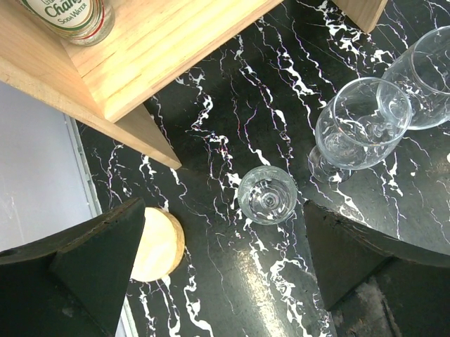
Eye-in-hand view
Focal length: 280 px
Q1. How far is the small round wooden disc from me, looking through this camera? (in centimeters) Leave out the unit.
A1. 40.1

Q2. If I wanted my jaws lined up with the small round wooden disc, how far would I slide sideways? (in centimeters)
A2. 9.3 to the left

